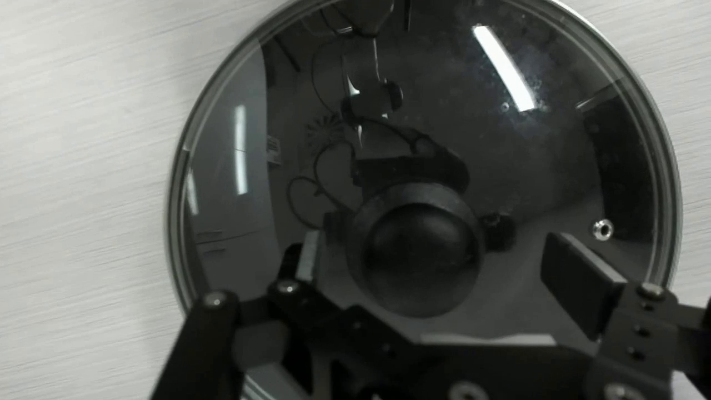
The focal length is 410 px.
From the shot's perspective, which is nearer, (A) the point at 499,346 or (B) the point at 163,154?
(A) the point at 499,346

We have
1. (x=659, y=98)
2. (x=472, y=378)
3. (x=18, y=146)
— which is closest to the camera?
(x=472, y=378)

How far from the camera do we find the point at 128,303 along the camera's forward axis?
1.122ft

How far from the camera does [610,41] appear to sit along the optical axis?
0.286m

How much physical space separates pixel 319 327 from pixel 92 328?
342 mm

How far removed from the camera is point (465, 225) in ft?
0.490

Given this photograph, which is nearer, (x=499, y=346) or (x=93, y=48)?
(x=499, y=346)

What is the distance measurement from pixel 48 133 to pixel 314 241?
0.974 feet

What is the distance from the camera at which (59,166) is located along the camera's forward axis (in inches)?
12.84

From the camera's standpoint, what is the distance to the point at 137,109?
1.031 ft

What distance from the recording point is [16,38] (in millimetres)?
312

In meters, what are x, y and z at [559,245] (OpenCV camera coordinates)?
(0.074, 0.016, 0.150)

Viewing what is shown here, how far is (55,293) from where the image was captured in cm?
34.5

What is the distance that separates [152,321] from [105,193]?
113 millimetres

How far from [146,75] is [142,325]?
205mm

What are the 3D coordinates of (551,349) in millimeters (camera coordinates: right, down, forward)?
(46, 35, 96)

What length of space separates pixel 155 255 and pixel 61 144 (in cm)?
11.4

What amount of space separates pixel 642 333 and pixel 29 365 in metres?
0.455

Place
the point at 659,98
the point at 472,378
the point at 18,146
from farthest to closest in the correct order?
the point at 18,146, the point at 659,98, the point at 472,378

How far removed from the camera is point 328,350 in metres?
0.093

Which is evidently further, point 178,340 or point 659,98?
point 659,98

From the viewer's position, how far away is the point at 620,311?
0.100m

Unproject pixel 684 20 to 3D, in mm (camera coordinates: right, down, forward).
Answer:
(225, -124, 280)
